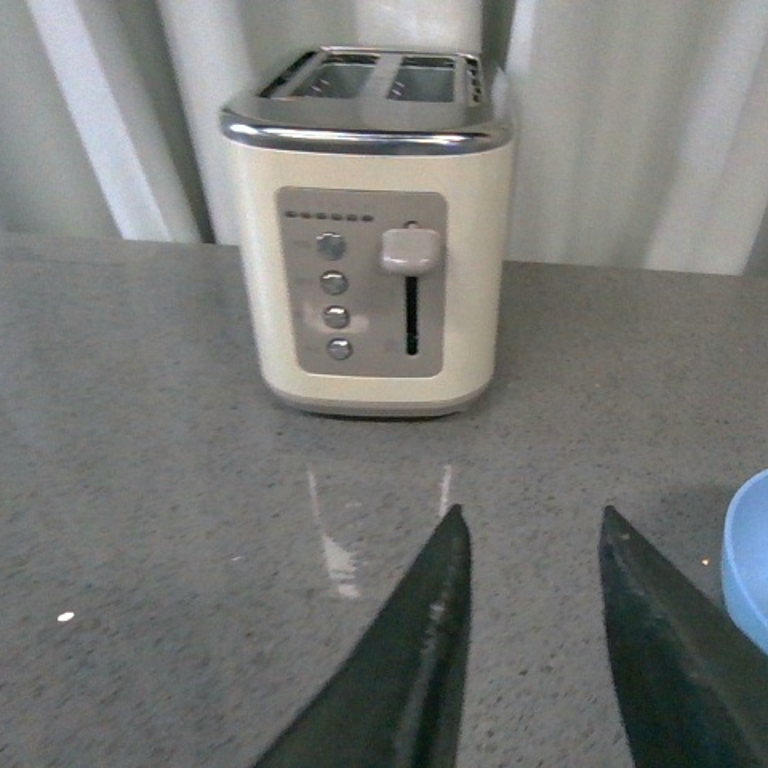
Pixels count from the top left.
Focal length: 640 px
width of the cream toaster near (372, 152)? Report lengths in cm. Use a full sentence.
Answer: The cream toaster near (372, 152) has a width of 13.9 cm.
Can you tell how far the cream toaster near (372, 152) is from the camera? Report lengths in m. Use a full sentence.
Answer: In camera coordinates, the cream toaster near (372, 152) has a depth of 0.302 m.
